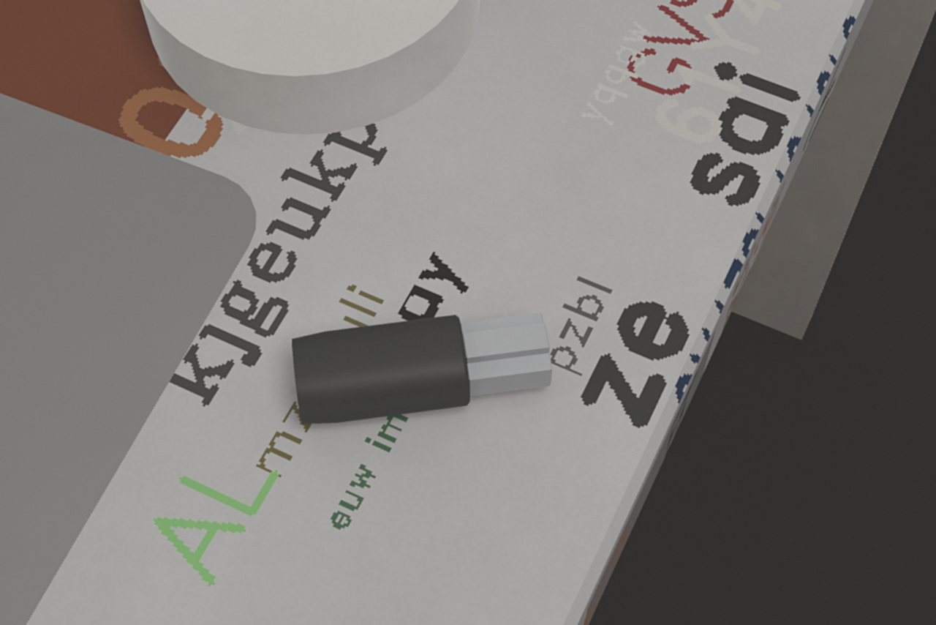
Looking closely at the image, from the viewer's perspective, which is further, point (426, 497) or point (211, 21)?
point (211, 21)

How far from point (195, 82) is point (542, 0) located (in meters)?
0.076

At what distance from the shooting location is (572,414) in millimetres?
273

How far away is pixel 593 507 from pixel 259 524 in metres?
0.059

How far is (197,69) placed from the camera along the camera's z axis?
0.970 feet

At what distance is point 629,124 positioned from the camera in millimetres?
304

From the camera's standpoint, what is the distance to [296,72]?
0.287m

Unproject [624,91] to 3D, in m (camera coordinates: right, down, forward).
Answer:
(0.032, -0.045, 0.308)

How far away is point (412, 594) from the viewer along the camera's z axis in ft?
0.842

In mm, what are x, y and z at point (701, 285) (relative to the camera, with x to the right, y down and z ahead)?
(44, -5, 286)

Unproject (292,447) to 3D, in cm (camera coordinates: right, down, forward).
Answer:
(-3.1, 2.4, 27.0)

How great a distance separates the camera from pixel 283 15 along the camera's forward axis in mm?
294

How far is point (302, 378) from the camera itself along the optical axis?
26.2cm

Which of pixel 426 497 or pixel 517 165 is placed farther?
pixel 517 165

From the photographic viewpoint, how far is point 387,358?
0.263 m

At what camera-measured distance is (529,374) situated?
10.48 inches

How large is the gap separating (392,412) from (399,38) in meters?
0.075

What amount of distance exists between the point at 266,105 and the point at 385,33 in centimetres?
2.8

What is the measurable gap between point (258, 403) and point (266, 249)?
0.108 ft

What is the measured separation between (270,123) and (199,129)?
0.015m
